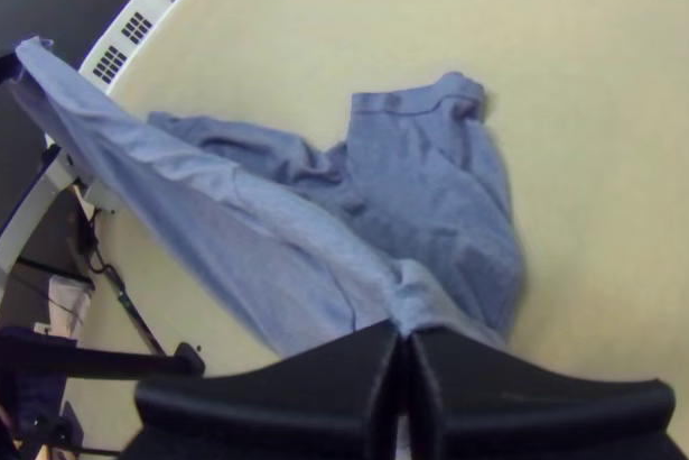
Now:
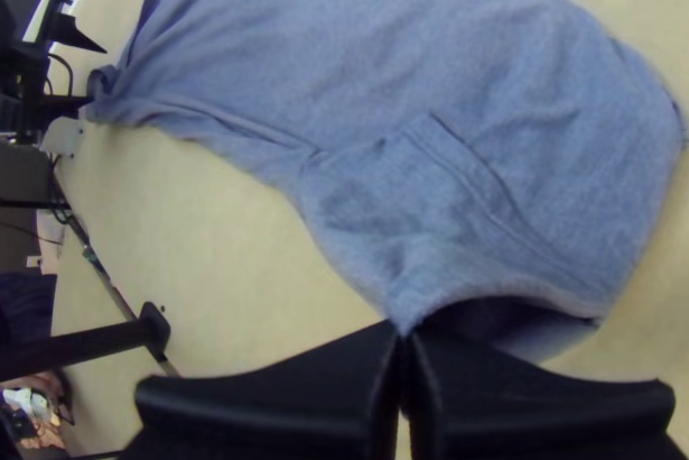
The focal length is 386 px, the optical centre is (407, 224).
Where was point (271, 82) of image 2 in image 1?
[314, 153]
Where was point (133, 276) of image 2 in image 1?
[171, 320]
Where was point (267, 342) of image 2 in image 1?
hidden
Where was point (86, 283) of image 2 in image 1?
[118, 326]
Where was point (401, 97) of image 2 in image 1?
[423, 162]
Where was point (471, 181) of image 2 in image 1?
[481, 221]
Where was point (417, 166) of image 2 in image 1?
[437, 213]
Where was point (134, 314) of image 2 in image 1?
[167, 356]
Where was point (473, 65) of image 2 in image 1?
[478, 135]
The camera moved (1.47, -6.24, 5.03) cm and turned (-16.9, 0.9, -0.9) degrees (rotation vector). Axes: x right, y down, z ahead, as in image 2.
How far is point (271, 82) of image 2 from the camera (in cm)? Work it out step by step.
Match in image 1: (314, 153)
Lens distortion: too large to triangulate
Estimated depth ≈ 28.7 cm
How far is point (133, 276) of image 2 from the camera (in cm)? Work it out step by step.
Match in image 1: (171, 320)
Lens distortion: too large to triangulate
Estimated depth ≈ 34.1 cm
